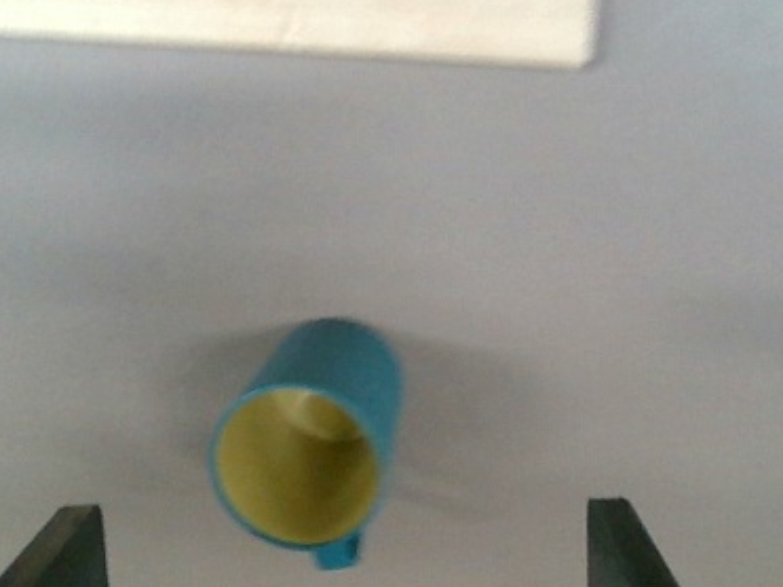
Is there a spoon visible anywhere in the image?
No, there is no spoon visible.
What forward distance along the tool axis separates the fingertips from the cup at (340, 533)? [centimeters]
20.2
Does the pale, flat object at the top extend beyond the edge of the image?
Yes, it extends beyond the edge of the image.
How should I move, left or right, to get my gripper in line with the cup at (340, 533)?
left
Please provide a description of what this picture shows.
A blue mug with a yellow interior sits on a plain grey surface, with part of a pale, flat object at the top edge and two dark gripper fingers at the bottom.
